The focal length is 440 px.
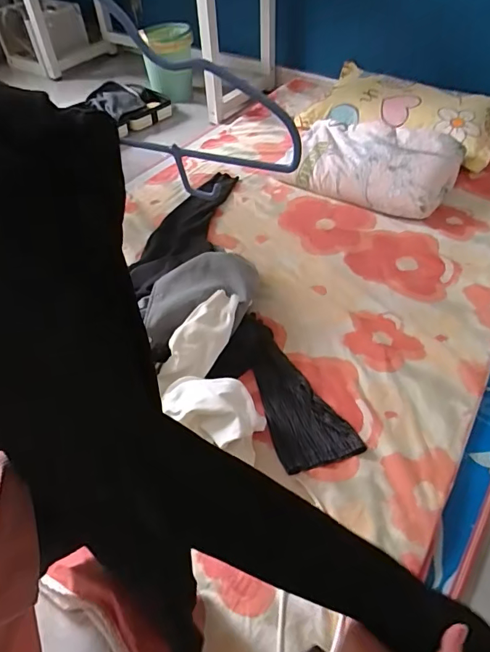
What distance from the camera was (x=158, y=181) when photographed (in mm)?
1797

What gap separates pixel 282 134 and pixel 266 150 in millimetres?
202

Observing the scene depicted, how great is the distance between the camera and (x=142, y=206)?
5.339 ft

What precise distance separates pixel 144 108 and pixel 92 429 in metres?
2.010

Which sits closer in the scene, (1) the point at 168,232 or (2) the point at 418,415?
(2) the point at 418,415

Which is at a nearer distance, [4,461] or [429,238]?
[4,461]

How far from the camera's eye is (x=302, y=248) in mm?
1444

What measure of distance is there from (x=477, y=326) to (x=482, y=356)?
4.05 inches

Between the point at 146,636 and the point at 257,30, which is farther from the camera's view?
the point at 257,30

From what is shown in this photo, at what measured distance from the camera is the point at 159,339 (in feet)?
3.445

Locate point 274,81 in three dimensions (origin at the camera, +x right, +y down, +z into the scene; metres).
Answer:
(0.166, -1.392, 2.511)

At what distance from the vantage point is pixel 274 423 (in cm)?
100.1

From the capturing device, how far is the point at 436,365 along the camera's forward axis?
109.5 centimetres

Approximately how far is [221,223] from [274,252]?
9.21 inches

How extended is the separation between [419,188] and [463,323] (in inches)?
20.54

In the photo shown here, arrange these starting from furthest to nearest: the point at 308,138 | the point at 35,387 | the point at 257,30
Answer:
the point at 257,30
the point at 308,138
the point at 35,387

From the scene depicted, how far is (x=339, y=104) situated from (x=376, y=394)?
1457 millimetres

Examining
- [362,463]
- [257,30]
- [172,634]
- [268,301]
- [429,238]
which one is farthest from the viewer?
[257,30]

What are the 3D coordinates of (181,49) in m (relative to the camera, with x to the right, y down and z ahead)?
(-0.319, -1.395, 2.230)

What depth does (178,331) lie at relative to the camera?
3.409 ft

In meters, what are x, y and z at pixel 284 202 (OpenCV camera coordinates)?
(0.143, -0.450, 1.609)

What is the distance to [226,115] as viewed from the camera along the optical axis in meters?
2.207

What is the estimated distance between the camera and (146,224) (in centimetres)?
161.5
